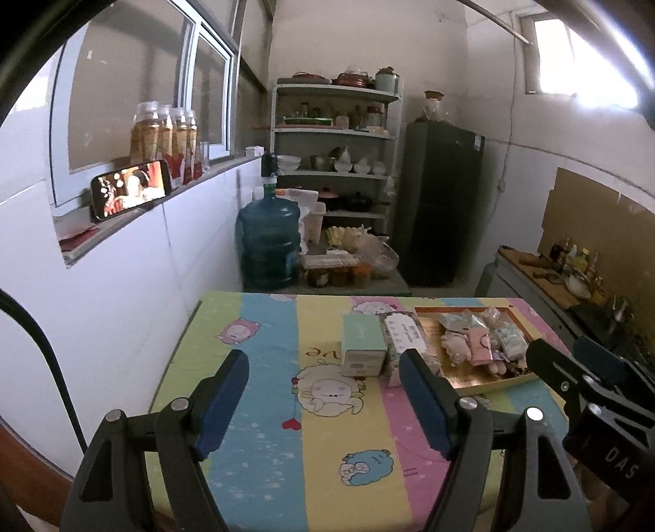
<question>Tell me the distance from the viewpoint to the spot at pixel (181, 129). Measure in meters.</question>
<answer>0.393 m</answer>
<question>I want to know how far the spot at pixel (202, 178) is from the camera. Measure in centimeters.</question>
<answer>57.5 cm</answer>
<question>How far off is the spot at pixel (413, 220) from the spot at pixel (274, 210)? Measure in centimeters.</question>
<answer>133.8 cm</answer>
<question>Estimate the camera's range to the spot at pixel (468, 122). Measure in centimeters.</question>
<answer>181.0 cm</answer>
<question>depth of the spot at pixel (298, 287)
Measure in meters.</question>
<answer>1.167 m</answer>
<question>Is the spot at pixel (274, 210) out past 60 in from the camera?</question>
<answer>No</answer>
